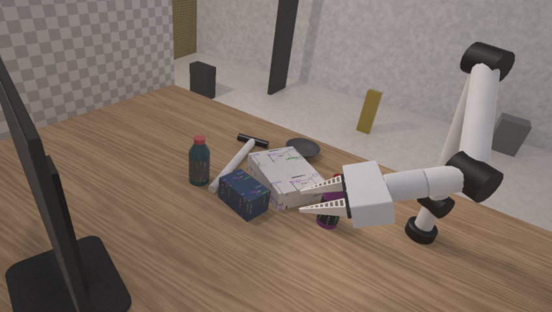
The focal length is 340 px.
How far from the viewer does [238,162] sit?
1.040 metres

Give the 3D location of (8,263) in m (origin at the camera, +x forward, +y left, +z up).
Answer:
(0.667, 0.532, -0.214)

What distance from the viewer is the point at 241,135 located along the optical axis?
45.88 inches

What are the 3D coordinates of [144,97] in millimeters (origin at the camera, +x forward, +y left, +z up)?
(1379, 540, 242)

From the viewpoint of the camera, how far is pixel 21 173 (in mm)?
895

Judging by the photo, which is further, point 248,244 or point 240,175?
point 240,175

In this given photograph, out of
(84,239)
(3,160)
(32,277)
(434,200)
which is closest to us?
(32,277)

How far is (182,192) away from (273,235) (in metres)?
0.282

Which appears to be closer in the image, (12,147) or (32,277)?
(32,277)

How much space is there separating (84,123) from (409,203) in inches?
42.93

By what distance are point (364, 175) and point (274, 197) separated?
371 millimetres

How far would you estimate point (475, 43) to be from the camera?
616mm

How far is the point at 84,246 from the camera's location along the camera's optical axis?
2.335 feet

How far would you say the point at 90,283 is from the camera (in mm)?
642

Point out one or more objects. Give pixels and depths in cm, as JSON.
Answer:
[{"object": "bottle", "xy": [199, 162], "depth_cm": 89.9}, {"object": "box", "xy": [243, 194], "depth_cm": 83.2}, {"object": "bowl", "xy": [304, 147], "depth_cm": 119.3}, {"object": "hammer", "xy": [238, 157], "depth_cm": 104.8}]

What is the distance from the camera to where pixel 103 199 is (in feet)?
2.797

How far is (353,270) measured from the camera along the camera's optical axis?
2.510 feet

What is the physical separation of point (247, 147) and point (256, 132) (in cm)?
15.3
